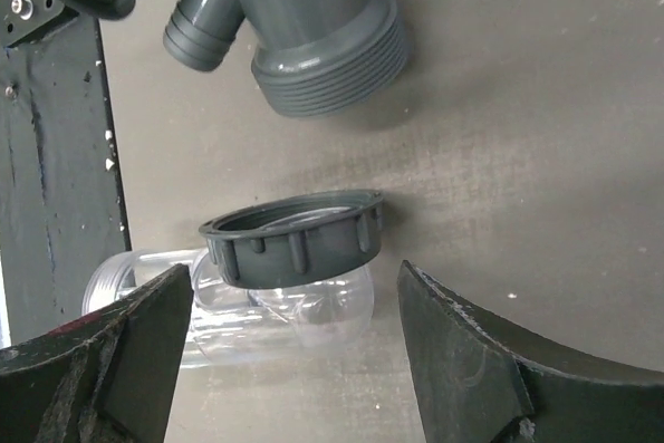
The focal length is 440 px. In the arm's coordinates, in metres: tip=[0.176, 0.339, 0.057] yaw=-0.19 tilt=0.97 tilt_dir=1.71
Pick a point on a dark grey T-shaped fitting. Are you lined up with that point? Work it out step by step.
Dark grey T-shaped fitting: pixel (333, 46)
Spot straight below the gripper: (295, 276)
Gap right in the image ≈ 0.016 m
Gap up in the image ≈ 0.073 m
Image right, in the arm's axes = (cos(yaw), sin(yaw)) = (cos(-0.19), sin(-0.19)) = (0.982, -0.189)
Image up, in the arm's axes = (-sin(yaw), cos(yaw)) = (0.189, 0.982)
Move = gap right × image right + gap up × image up = 0.016 × (0.982, -0.189) + 0.073 × (0.189, 0.982) = (0.030, 0.069) m
Target = tip + move = (0.176, 0.339) + (0.030, 0.069) = (0.206, 0.408) m
Length of the move = √(0.030² + 0.069²) = 0.075 m
Lined up (within 0.02 m)? 0.075 ≥ 0.02, so no
